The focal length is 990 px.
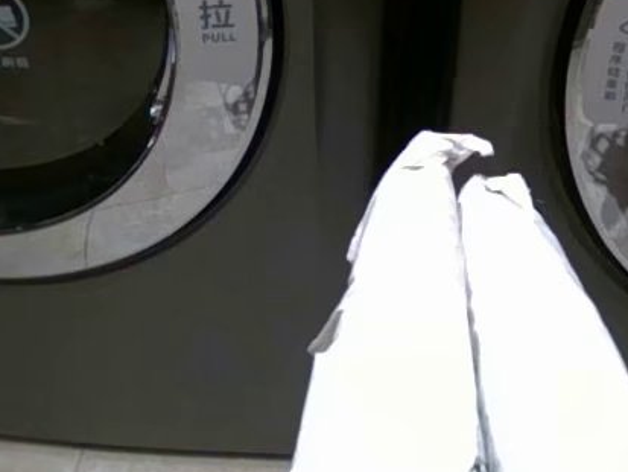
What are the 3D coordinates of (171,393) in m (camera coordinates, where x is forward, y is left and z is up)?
(1.023, 0.146, -0.160)

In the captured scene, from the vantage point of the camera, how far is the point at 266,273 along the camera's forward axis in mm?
873

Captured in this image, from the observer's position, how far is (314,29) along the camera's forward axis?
68.3 cm

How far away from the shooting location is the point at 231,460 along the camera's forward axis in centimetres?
111.5

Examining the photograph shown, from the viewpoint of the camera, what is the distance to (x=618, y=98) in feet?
2.169

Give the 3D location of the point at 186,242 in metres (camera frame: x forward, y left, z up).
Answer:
(0.853, 0.108, -0.006)

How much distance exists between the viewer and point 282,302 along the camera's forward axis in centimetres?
90.0

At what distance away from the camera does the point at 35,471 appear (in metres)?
1.119

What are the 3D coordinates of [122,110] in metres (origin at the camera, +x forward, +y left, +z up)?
(0.758, 0.144, 0.094)

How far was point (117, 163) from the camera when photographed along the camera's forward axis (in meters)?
0.789

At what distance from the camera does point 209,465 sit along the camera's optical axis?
111.4 centimetres

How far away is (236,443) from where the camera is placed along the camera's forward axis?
42.66 inches
